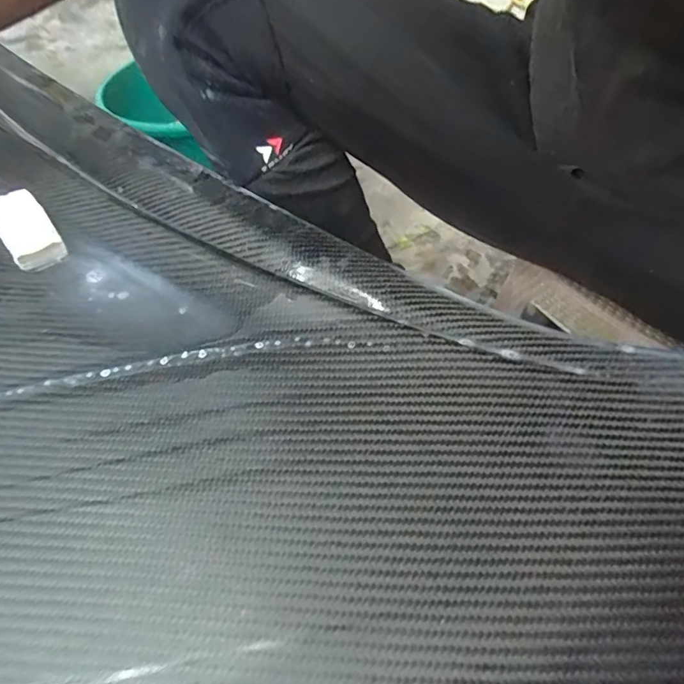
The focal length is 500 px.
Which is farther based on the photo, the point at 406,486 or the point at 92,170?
the point at 92,170

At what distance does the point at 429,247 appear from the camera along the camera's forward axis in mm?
821

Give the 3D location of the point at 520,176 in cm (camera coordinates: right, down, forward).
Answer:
(12.9, -11.9, 37.2)

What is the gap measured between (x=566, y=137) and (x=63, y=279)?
13.61 inches

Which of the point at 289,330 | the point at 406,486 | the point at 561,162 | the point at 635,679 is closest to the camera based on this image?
the point at 635,679

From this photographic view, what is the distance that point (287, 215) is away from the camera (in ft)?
1.26

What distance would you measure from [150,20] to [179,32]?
0.085 ft

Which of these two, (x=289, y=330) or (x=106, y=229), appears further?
(x=106, y=229)

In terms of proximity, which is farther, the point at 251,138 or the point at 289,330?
the point at 251,138

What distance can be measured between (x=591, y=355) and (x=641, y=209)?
0.307ft

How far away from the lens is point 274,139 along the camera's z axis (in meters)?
0.39

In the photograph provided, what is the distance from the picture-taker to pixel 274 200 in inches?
16.08

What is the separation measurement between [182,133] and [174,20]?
0.30m

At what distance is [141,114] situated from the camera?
70.0 centimetres

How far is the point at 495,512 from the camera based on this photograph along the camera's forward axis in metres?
0.26

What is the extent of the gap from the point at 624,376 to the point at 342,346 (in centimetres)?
15.3

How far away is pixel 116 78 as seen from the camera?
2.256 ft

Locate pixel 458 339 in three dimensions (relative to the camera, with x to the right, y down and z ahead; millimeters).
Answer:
(68, -1, 294)

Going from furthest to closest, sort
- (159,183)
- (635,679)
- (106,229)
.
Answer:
(159,183) → (106,229) → (635,679)

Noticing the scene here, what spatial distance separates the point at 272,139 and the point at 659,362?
0.994ft

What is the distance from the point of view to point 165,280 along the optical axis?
0.33 metres

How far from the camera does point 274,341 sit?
0.29 meters

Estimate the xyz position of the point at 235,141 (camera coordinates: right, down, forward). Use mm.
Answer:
(-82, -152, 386)
